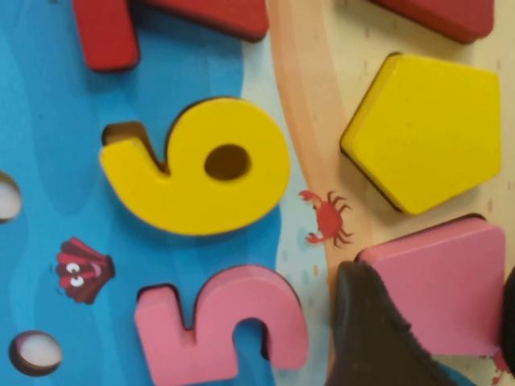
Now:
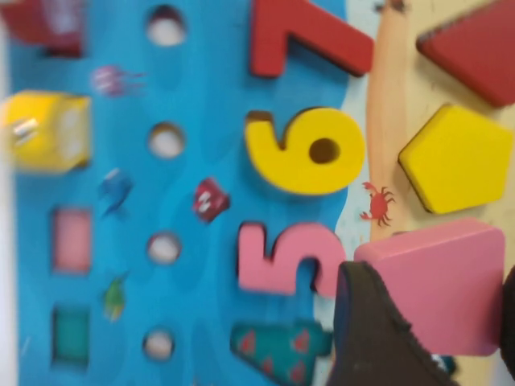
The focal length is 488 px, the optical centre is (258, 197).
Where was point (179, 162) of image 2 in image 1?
[19, 226]
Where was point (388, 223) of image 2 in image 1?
[348, 240]
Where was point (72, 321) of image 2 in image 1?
out of view
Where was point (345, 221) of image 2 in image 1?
[287, 252]
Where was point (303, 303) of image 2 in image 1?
[258, 380]
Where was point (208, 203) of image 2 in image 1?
[81, 276]
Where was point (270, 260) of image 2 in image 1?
[192, 334]
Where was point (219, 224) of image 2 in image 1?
[107, 300]
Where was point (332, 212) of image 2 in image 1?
[267, 244]
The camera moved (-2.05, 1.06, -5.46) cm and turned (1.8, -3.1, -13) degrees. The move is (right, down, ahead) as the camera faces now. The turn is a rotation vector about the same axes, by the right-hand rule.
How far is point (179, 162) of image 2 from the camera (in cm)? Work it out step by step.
Same point in image 1: (19, 226)
Lens distortion: small
Corrected for the turn = (19, 226) rotated by (-1.8, 3.1, 13) degrees = (49, 190)
Disparity in x = 49 − 179 = -130 px
Pixels from centre = 49 − 258 = -209 px
Depth = (focal length × move right − pixels from centre × move ahead) / disparity = (488 × (-2.05) − (-209) × (-5.46)) / (-130) = (-1000.4 − 1141.14) / (-130) = -2141.54 / (-130) = 16.5 cm
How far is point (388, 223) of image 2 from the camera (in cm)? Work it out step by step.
Same point in image 1: (348, 240)
Lens distortion: small
Corrected for the turn = (348, 240) rotated by (-1.8, 3.1, 13) degrees = (362, 278)
Disparity in y = 278 − 223 = 55 px
Pixels from centre = 278 − 197 = 81 px
Depth = (focal length × move down − pixels from centre × move ahead) / disparity = (488 × 1.06 − 81 × (-5.46)) / 55 = (517.28 − (-442.26)) / 55 = 959.54 / 55 = 17.4 cm
